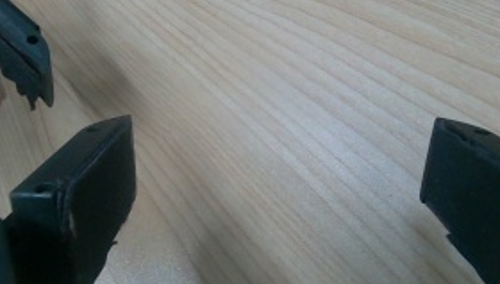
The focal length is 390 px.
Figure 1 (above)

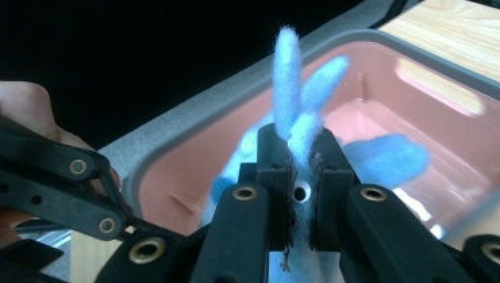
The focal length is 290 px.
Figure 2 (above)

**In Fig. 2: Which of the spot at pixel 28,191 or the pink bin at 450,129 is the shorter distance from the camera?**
The spot at pixel 28,191.

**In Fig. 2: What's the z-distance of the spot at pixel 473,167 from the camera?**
Estimated at 0.242 m.

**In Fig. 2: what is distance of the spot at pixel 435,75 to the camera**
The spot at pixel 435,75 sits about 0.230 m away.

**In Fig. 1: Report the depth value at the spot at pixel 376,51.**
It's about 0.146 m away.

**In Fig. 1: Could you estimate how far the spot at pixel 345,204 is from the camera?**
0.116 m.

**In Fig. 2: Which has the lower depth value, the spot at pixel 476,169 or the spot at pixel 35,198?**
Closer: the spot at pixel 35,198

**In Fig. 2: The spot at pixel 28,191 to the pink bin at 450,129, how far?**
Roughly 0.287 m in a straight line.

